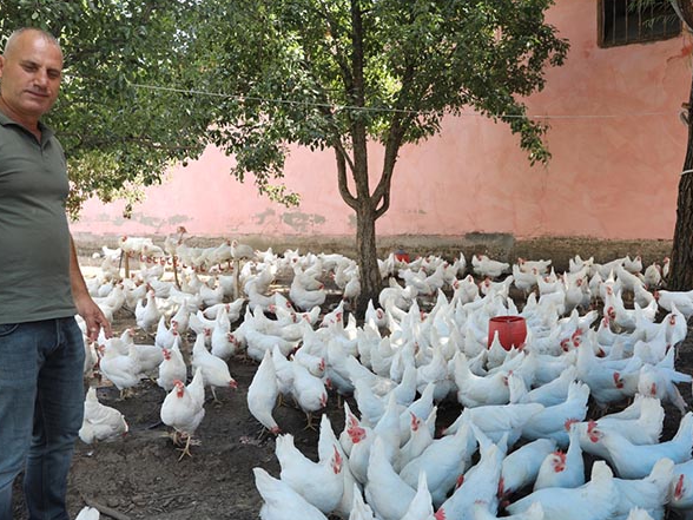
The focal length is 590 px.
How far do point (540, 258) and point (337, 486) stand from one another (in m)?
8.29

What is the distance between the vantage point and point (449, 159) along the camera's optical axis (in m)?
11.0

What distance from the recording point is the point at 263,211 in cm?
1335

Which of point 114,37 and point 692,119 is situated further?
point 692,119

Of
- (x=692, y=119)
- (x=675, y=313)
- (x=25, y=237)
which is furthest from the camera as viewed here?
(x=692, y=119)

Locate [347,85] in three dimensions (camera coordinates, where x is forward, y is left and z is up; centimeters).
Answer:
(723, -1, 214)

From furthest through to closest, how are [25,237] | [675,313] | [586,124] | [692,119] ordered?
[586,124] > [692,119] > [675,313] > [25,237]

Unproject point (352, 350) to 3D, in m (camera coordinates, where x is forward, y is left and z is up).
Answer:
(4.91, -0.06, -0.76)

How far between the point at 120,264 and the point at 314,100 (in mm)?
7030

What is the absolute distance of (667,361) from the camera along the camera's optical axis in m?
4.10

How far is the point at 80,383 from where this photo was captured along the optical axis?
8.00ft

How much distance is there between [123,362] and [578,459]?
12.0 ft

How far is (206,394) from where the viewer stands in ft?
16.9

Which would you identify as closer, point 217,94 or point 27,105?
point 27,105

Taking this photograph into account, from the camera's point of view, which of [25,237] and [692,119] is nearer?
[25,237]

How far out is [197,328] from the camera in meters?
6.32

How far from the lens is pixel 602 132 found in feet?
31.1

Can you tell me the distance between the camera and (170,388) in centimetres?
479

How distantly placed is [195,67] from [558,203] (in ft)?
24.0

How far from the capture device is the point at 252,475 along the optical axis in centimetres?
363

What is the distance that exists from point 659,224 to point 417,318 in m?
5.83

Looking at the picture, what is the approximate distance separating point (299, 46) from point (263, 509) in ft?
15.9

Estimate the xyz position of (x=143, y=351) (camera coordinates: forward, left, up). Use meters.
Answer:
(5.01, 1.71, -0.77)
